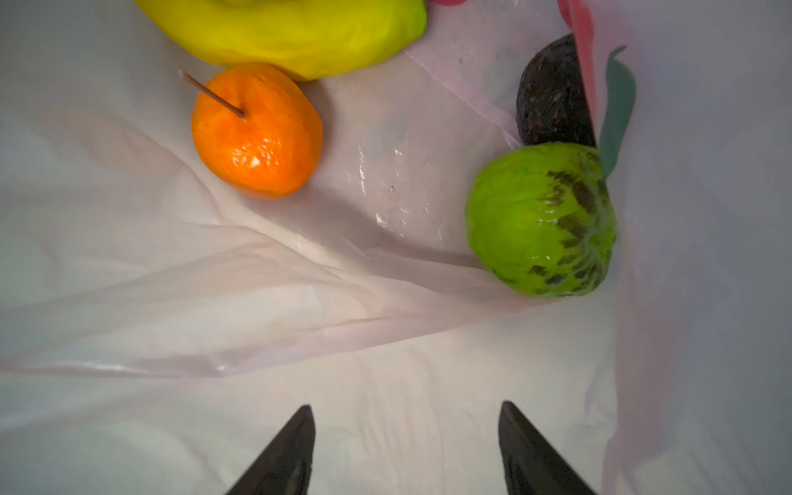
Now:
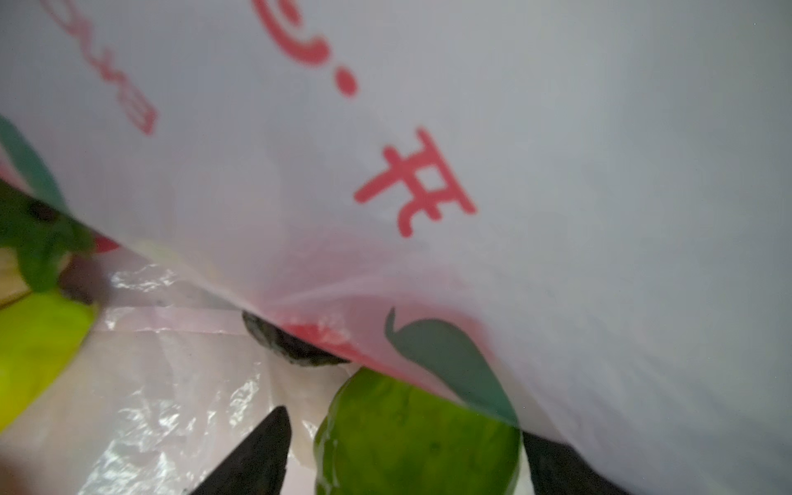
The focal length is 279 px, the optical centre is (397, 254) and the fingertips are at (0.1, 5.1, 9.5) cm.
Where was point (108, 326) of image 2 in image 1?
[411, 56]
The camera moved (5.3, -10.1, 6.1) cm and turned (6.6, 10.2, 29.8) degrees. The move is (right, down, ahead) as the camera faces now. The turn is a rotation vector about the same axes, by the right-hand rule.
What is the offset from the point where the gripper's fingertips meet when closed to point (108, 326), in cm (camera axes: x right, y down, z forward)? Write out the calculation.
Same point in image 1: (411, 56)
Lens distortion: small, but non-square pixels can throw off triangulation
Depth ≈ 11.7 cm
Right of the camera ≈ -12.2 cm
Down from the camera ≈ 2.8 cm
From the fingertips = (right, down, depth) - fingertips = (-12.2, 2.8, 11.7) - (0.1, 5.1, 9.5) = (-12.3, -2.3, 2.2) cm
Between the fingers? no
